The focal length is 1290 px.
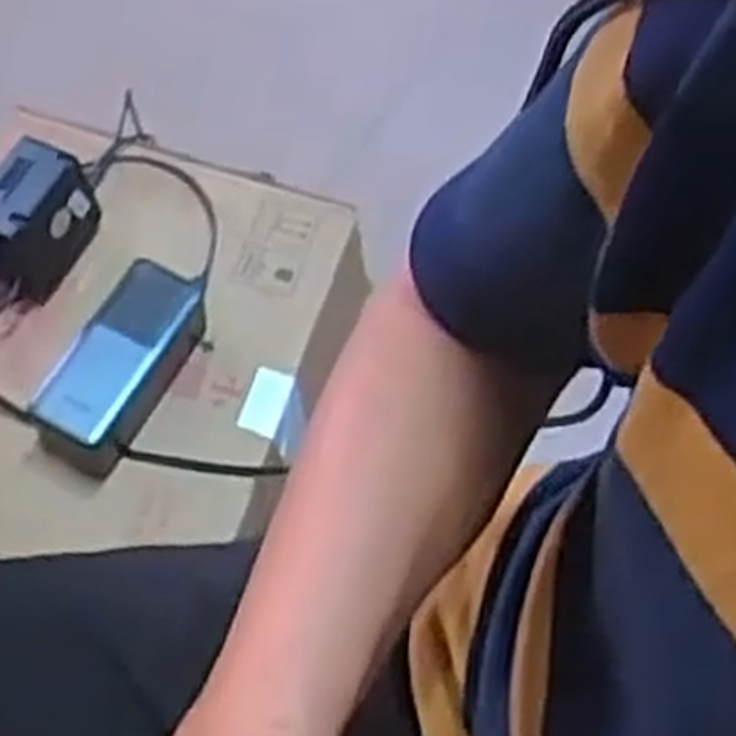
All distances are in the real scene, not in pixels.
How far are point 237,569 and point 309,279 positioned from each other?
10.93 inches

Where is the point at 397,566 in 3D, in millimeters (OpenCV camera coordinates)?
(9, 62, 412)

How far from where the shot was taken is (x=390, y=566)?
0.41 m

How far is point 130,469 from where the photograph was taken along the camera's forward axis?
81.7 cm

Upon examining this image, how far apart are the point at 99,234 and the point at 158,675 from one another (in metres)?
0.37

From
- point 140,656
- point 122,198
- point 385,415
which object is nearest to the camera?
point 385,415

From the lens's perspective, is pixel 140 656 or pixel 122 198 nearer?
pixel 140 656

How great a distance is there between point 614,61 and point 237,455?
55.2 cm

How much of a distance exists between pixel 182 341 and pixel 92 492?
111mm

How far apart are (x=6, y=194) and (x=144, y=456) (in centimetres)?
19.2

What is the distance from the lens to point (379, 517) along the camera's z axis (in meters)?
0.42

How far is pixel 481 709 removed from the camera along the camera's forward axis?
1.873ft

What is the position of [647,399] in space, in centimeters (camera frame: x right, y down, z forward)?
(6.7, 0.7, 31.9)

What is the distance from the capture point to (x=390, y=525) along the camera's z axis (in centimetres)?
41.6

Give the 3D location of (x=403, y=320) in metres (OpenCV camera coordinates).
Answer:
(0.011, -0.016, 0.439)

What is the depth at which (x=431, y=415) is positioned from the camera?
0.43 m

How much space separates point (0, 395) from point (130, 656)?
284 millimetres

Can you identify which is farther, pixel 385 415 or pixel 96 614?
pixel 96 614

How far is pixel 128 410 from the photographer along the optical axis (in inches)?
31.38

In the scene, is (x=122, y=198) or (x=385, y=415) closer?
(x=385, y=415)

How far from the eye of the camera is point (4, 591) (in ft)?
2.16

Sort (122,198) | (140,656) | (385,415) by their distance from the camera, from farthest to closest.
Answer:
(122,198) → (140,656) → (385,415)

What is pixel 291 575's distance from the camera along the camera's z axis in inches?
16.07
